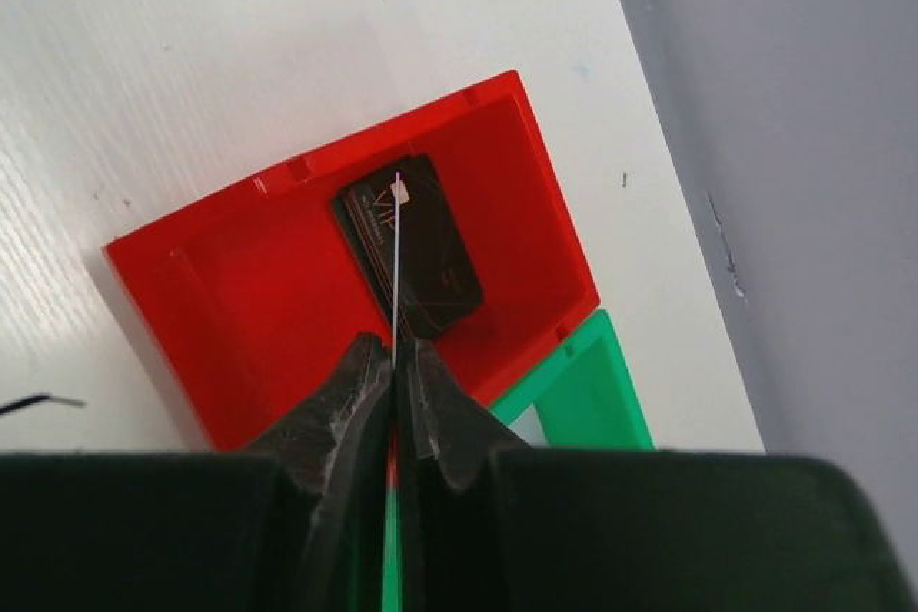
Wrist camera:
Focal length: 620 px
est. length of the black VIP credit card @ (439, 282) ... 9 centimetres
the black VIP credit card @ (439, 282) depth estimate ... 32 centimetres
